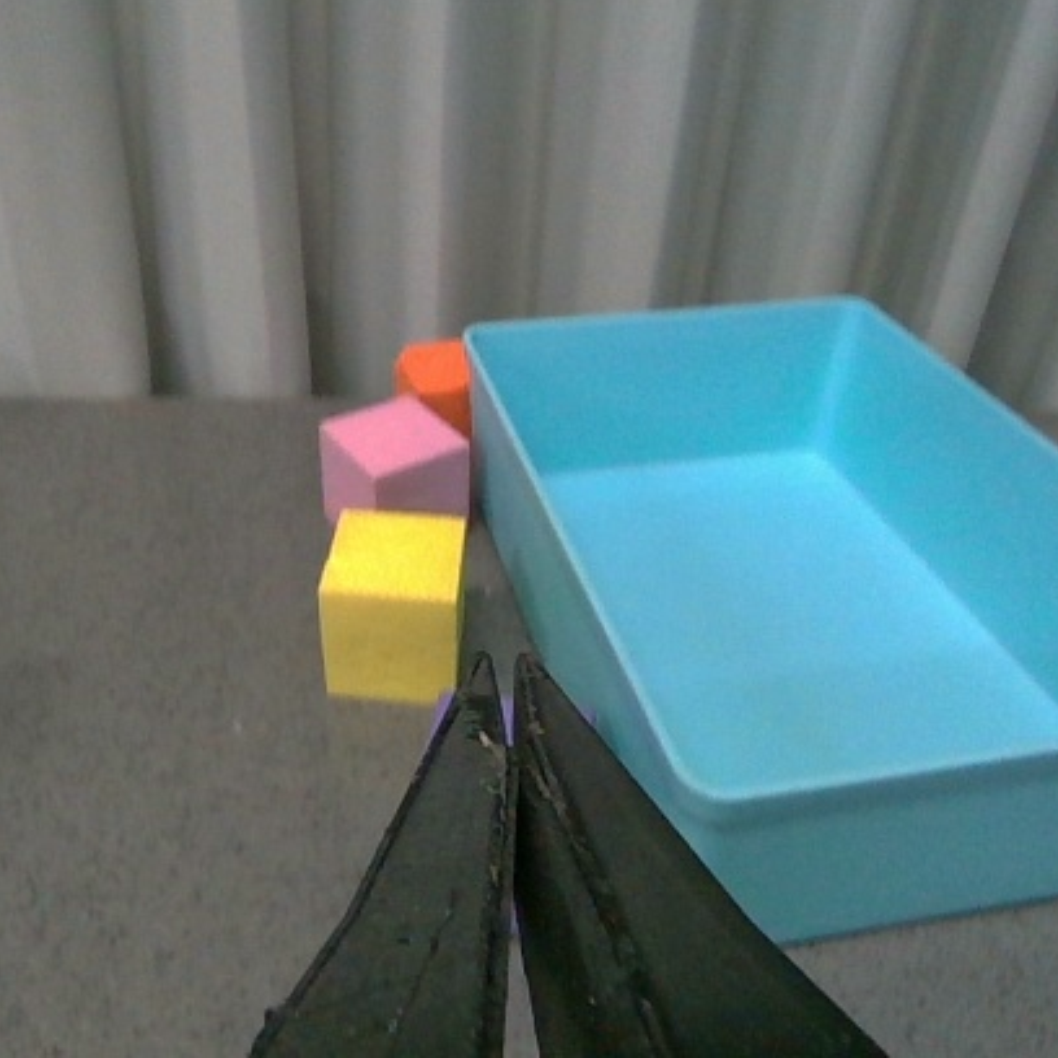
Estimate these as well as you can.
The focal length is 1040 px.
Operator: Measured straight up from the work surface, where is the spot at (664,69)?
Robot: About 215mm.
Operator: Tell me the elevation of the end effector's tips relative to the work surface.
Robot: About 273mm.
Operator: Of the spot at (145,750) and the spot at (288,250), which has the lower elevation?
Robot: The spot at (145,750).
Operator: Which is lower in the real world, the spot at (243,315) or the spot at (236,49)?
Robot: The spot at (243,315).
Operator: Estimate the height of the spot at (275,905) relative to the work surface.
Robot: About 0mm.
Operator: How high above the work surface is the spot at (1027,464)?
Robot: About 89mm.
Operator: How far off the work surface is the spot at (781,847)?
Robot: About 70mm.
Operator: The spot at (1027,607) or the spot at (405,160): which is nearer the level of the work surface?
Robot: The spot at (1027,607).
